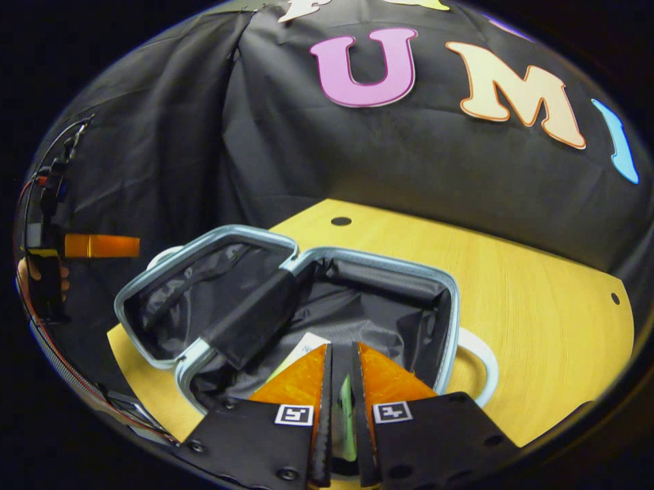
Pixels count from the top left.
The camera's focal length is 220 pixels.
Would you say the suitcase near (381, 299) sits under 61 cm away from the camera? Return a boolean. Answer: true
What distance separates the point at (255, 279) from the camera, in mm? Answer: 346 mm
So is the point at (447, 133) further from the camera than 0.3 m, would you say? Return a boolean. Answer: true
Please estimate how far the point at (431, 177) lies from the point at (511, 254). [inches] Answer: 11.8 in
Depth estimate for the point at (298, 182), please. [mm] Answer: 696 mm
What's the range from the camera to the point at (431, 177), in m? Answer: 0.484 m
